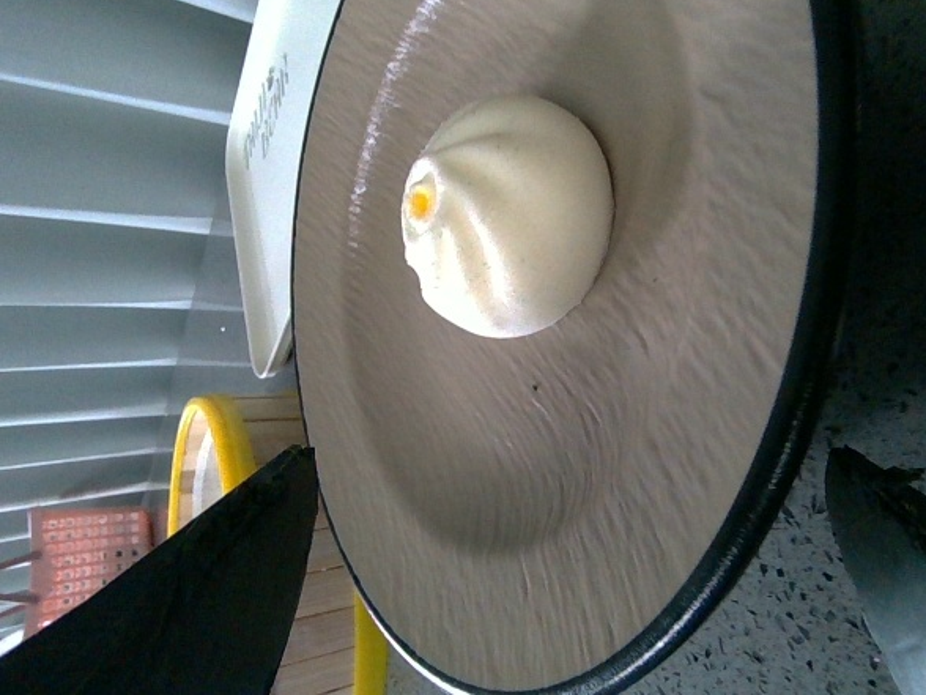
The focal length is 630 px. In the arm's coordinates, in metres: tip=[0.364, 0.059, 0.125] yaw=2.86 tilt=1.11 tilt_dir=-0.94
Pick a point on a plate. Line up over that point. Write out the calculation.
Plate: pixel (662, 413)
Spot straight below the gripper: (641, 456)
Error right in the picture: about 0.002 m
Error up in the picture: about 0.007 m
Picture right, in the arm's axes = (cos(yaw), sin(yaw)) = (cos(2.86), sin(2.86)) = (-0.961, 0.278)
Picture up, in the arm's axes = (-sin(yaw), cos(yaw)) = (-0.278, -0.961)
Move = error right * picture right + error up * picture up = 0.002 * (-0.961, 0.278) + 0.007 * (-0.278, -0.961) = (-0.004, -0.006) m
New position = tip + move = (0.364, 0.059) + (-0.004, -0.006) = (0.360, 0.053) m
Distance to move = sqrt((-0.004)^2 + (-0.006)^2) = 0.007 m
Already lined up (within 0.02 m)? 0.007 < 0.02, so yes
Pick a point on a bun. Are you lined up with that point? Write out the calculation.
Bun: pixel (507, 218)
Spot straight below the gripper: (641, 456)
Error right in the picture: about -0.029 m
Error up in the picture: about 0.046 m
Picture right, in the arm's axes = (cos(yaw), sin(yaw)) = (cos(2.86), sin(2.86)) = (-0.961, 0.278)
Picture up, in the arm's axes = (-sin(yaw), cos(yaw)) = (-0.278, -0.961)
Move = error right * picture right + error up * picture up = -0.029 * (-0.961, 0.278) + 0.046 * (-0.278, -0.961) = (0.015, -0.052) m
New position = tip + move = (0.364, 0.059) + (0.015, -0.052) = (0.379, 0.007) m
Distance to move = sqrt(0.015^2 + (-0.052)^2) = 0.054 m
Lined up (within 0.02 m)? 0.054 >= 0.02, so no
